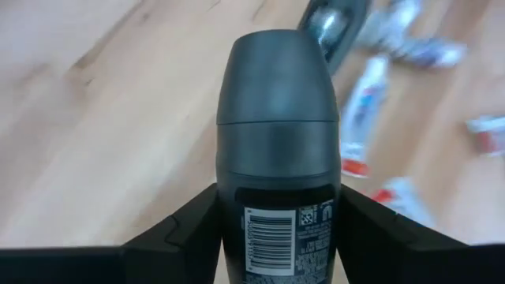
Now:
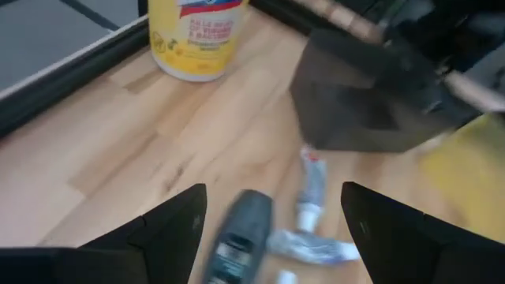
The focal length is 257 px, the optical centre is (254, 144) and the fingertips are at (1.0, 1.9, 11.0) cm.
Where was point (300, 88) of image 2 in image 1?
out of view
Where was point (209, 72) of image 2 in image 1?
out of view
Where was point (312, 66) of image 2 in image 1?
out of view
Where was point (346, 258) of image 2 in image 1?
[442, 60]
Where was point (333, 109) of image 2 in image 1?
out of view
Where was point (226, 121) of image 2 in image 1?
out of view
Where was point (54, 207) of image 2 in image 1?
out of view
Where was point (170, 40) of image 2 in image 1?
out of view
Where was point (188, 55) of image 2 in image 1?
out of view
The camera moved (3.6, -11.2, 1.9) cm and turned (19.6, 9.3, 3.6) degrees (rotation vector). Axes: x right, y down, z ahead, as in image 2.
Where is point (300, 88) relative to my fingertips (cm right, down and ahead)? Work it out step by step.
Same point in image 1: out of view, so can't triangulate
Estimated depth ~ 34.0 cm
Right of the camera = (x - centre x) * depth / focal length = (300 - 254) * 34.0 / 257 = 6.1 cm
Down from the camera = (y - centre y) * depth / focal length = (88 - 144) * 34.0 / 257 = -7.4 cm
Offset = (right, down, depth) - fingertips = (6.1, -7.4, 34.0) - (1.0, 1.9, 11.0) = (5.1, -9.3, 23.0) cm
Between the fingers? no
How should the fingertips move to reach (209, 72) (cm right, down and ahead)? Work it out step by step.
Same point in image 1: out of view, so can't triangulate
Estimated depth ~ 32.4 cm
Right of the camera = (x - centre x) * depth / focal length = (209 - 254) * 32.4 / 257 = -5.7 cm
Down from the camera = (y - centre y) * depth / focal length = (72 - 144) * 32.4 / 257 = -9.1 cm
Offset = (right, down, depth) - fingertips = (-5.7, -9.1, 32.4) - (1.0, 1.9, 11.0) = (-6.7, -11.0, 21.4) cm
Between the fingers? no
